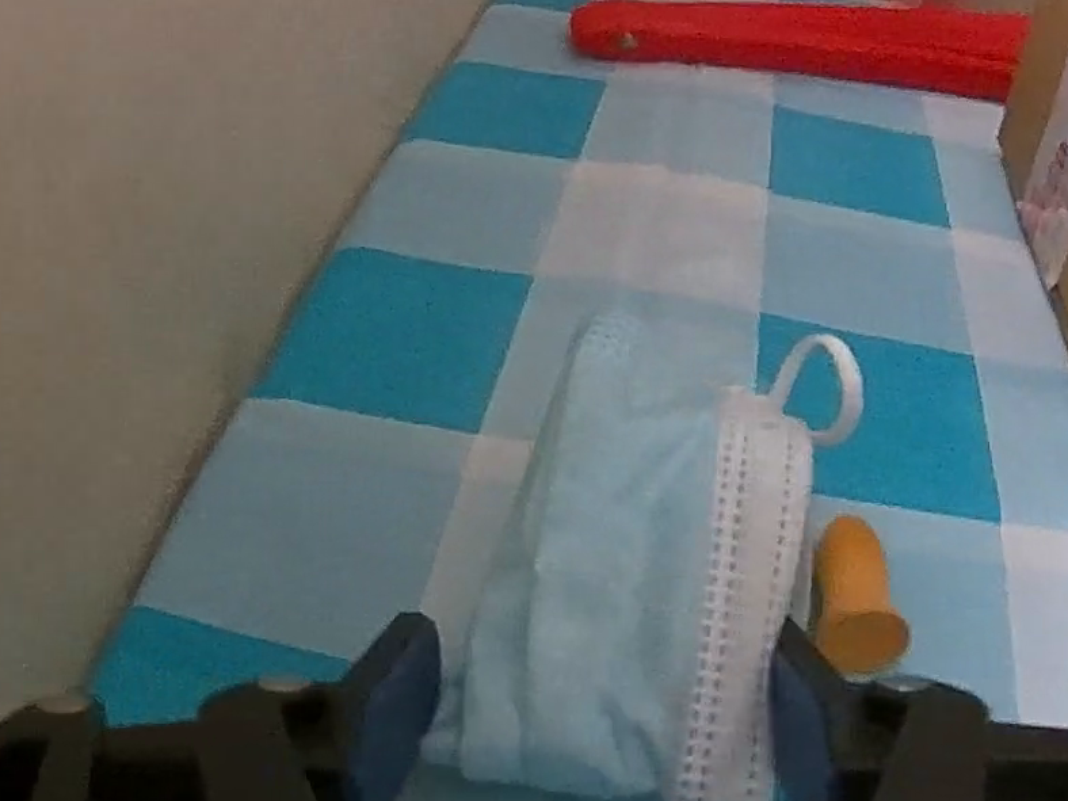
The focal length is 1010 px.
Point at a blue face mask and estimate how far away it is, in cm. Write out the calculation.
Position in the image: (611, 671)
Opposite edges: (508, 524), (791, 588)
Size in pixels = sqrt((791 - 508)^2 + (588 - 524)^2) = 290 px
True size: about 4.1 cm
Distance = focal length * true size / size in pixels = 1010 * 4.1 / 290 = 14.3 cm
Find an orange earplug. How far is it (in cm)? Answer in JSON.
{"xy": [861, 634], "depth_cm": 15.4}
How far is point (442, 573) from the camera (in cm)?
18.0
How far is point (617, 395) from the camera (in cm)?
15.7
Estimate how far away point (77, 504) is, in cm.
15.1
